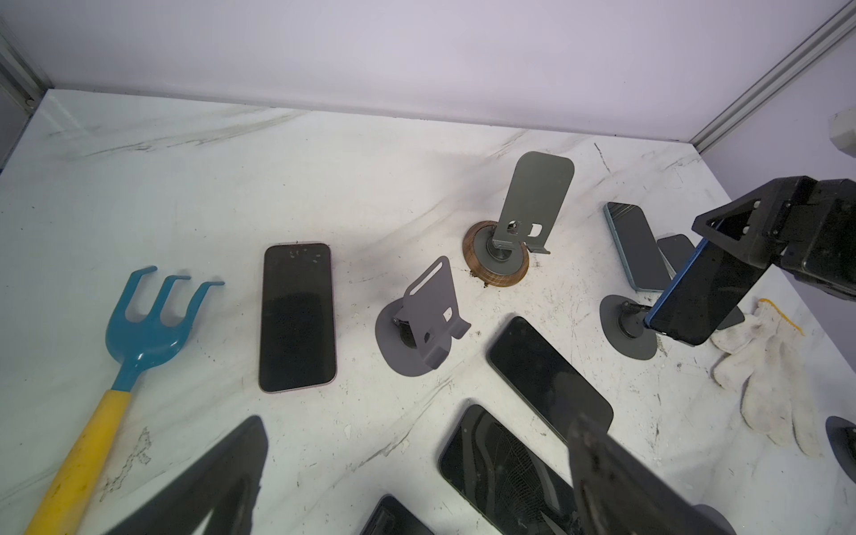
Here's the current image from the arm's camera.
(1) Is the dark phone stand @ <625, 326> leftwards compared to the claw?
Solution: no
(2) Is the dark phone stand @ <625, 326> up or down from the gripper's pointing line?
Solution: down
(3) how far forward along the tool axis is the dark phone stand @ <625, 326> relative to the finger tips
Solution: 25.6 cm
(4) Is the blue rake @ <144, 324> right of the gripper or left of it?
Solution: left
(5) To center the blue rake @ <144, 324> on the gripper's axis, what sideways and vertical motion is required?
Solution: left: 24.8 cm, down: 7.9 cm
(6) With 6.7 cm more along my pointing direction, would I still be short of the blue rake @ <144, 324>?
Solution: yes
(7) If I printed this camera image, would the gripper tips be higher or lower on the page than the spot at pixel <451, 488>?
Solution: higher
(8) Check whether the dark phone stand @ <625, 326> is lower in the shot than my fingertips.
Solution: no
